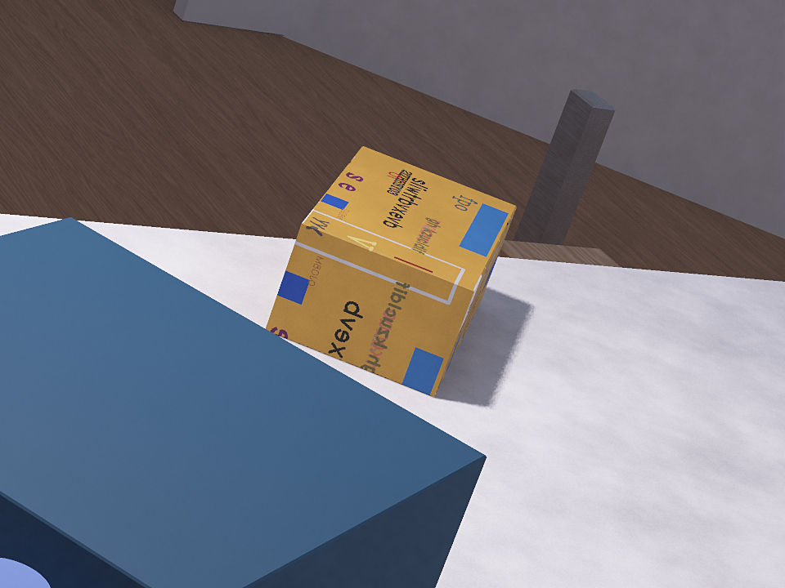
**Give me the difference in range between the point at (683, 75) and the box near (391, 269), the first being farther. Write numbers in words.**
Two hundred ninety-nine centimetres

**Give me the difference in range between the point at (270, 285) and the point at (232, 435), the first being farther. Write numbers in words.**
Forty centimetres

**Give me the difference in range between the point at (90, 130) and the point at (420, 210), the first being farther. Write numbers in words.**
Two hundred thirty-one centimetres

